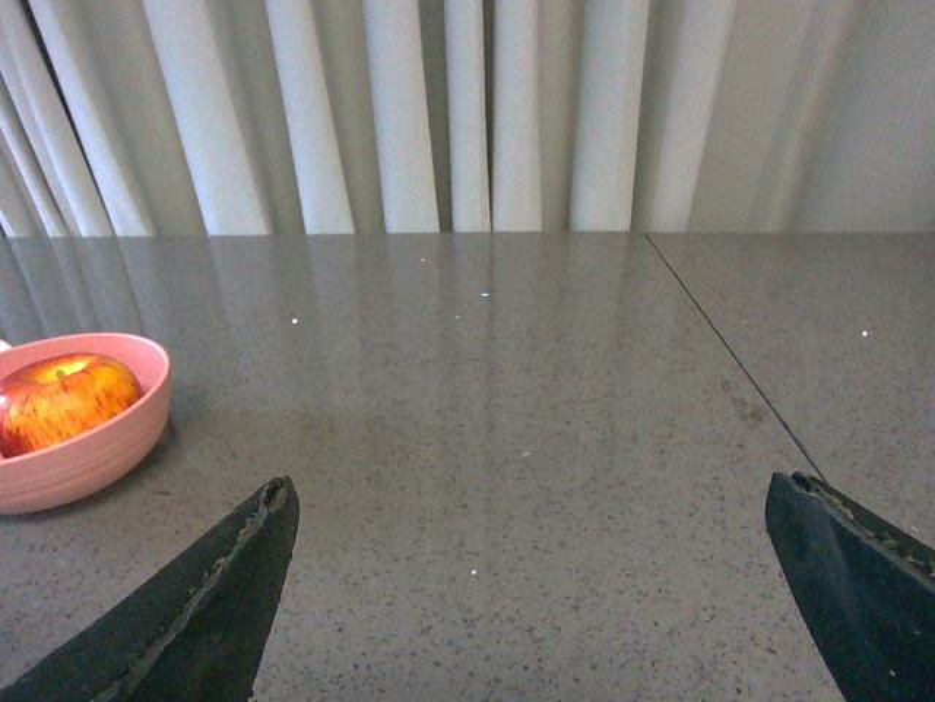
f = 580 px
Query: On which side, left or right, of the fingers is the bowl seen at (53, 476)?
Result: My answer: left.
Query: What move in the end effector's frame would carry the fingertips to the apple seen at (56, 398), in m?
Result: Move 0.213 m to the left, 0.091 m down and 0.161 m forward.
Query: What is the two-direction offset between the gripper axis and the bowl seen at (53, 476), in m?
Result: The alignment correction needed for the bowl seen at (53, 476) in the gripper's frame is 0.195 m to the left and 0.106 m down.
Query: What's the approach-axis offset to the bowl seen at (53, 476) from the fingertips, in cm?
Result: 12.2 cm or so.
